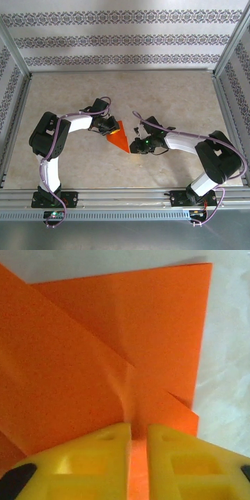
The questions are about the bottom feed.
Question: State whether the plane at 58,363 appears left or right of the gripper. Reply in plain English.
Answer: For alignment with the plane at 58,363, the direction of travel is left.

